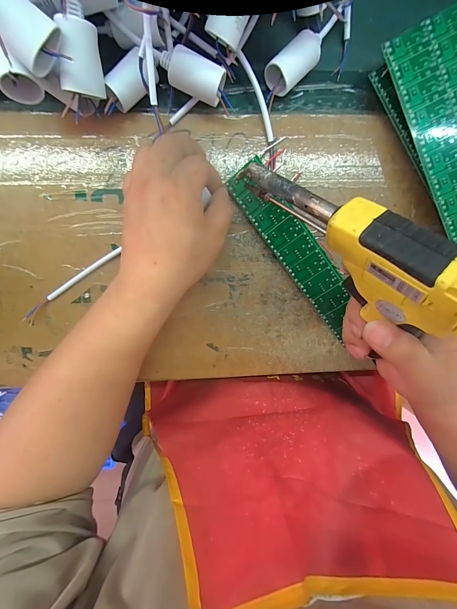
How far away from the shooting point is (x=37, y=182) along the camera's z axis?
252 mm

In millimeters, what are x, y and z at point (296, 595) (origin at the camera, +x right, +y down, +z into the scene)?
(37, 158, 146)

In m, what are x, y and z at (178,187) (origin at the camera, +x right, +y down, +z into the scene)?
(-0.036, -0.084, 0.193)

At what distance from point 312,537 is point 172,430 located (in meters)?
0.153

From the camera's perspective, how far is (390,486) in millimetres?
222

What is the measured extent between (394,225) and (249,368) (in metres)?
0.199

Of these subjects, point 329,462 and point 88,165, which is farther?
point 88,165

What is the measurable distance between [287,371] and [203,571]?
0.178 m

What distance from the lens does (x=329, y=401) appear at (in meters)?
0.271

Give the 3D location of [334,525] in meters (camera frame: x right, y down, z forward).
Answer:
(0.081, 0.168, 0.204)

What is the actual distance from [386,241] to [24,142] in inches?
12.29

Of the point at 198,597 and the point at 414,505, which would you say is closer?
the point at 198,597

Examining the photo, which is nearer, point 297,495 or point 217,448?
point 297,495

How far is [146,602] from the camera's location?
157mm

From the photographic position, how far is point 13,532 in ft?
0.605

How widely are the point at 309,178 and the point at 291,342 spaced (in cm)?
17.0

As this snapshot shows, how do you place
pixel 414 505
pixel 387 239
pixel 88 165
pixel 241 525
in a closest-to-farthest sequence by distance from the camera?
pixel 387 239 → pixel 241 525 → pixel 414 505 → pixel 88 165

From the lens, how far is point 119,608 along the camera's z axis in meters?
0.158

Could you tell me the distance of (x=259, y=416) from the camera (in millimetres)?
267

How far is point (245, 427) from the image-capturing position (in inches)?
10.15

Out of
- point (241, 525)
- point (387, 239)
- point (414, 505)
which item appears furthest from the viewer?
point (414, 505)

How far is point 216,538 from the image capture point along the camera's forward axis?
0.589 ft

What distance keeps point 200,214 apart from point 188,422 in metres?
0.210
